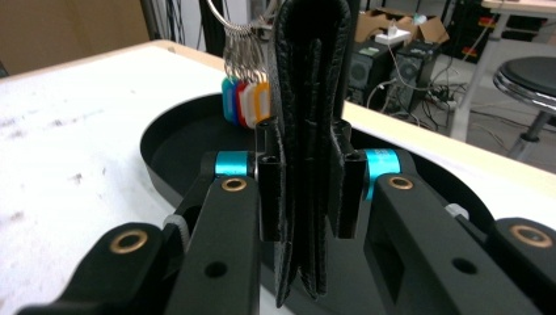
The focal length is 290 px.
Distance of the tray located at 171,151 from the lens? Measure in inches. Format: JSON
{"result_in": 11.1}

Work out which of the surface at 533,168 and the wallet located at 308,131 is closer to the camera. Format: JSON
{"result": "wallet located at 308,131"}

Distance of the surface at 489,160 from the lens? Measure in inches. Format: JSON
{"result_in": 11.8}

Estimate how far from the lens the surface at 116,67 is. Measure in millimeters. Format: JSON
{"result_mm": 471}

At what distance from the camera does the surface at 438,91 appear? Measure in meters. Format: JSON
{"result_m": 1.715}

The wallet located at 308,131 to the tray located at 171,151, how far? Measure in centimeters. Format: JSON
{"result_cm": 22.4}

